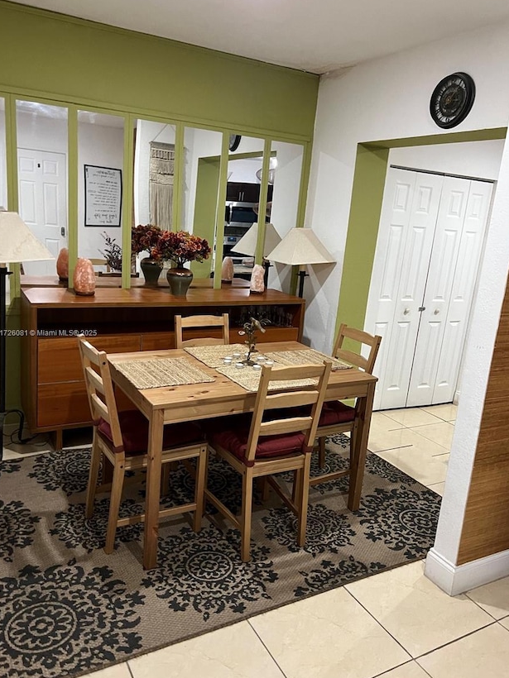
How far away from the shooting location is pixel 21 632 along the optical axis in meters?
2.02

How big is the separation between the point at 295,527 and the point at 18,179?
273 centimetres

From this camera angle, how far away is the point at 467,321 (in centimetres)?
484

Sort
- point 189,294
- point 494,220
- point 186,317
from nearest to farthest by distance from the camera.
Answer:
1. point 494,220
2. point 186,317
3. point 189,294

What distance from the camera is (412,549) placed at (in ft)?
8.93

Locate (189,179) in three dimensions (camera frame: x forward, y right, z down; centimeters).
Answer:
(395, -49, -122)

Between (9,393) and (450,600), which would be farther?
(9,393)

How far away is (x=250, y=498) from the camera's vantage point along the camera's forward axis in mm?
2490

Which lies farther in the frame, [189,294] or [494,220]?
[189,294]

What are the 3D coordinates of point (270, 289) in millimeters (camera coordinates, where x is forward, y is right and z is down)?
(4551, 137, -430)

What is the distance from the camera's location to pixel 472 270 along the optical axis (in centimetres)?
474

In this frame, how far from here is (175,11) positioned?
121 inches

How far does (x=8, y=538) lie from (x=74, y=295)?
1524 millimetres

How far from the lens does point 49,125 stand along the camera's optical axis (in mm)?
3393

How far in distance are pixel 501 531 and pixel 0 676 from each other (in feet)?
7.19

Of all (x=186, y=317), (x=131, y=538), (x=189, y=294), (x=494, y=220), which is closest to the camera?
(x=494, y=220)

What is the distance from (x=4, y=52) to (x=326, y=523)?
339 cm

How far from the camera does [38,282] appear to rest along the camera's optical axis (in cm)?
360

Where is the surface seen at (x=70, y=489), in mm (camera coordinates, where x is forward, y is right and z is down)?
(2995, -1050, 863)

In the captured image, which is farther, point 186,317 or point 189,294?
point 189,294

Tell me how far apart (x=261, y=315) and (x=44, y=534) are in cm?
231

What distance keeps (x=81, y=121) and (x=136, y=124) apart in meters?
0.37

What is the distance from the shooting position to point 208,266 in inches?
166
